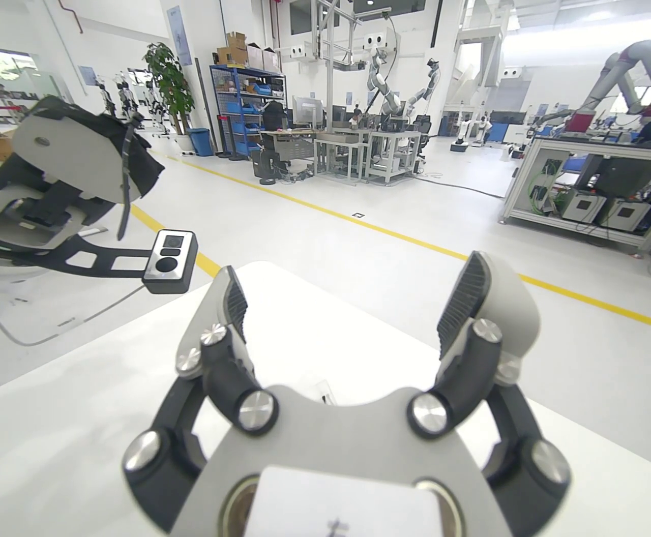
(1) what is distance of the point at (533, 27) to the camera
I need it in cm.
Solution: Its depth is about 449.5 cm.
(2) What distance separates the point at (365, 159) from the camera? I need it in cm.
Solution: Its depth is about 397.7 cm.
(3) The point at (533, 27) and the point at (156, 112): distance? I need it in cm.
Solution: Close to 815.0 cm.
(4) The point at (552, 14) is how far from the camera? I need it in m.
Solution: 4.287 m from the camera.
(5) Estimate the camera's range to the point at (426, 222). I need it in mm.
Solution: About 2663 mm.
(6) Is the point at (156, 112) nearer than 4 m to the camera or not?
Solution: no
